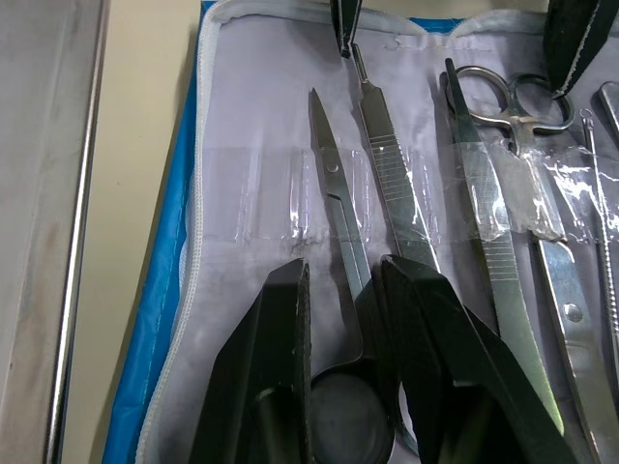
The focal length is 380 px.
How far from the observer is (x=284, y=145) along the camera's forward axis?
0.121 metres

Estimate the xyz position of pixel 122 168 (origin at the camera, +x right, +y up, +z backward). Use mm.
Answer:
(-62, 21, -123)

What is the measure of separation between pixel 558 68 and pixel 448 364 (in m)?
0.120

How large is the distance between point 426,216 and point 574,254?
0.042m

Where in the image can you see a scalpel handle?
(387, 164)

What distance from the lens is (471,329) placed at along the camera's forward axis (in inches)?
2.64

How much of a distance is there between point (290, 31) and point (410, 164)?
0.071 metres

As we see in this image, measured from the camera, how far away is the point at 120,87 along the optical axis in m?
0.138

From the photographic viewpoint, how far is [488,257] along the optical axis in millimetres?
104

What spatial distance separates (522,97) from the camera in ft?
0.428

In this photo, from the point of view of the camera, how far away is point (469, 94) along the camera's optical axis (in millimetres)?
131

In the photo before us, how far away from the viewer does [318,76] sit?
0.133 meters

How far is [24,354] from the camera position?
0.296 feet

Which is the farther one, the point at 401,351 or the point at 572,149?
the point at 572,149

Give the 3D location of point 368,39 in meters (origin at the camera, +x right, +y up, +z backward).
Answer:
(0.022, 0.074, -0.143)

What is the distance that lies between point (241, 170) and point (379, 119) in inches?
1.89

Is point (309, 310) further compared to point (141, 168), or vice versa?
point (141, 168)

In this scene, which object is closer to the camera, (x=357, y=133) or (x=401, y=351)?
(x=401, y=351)
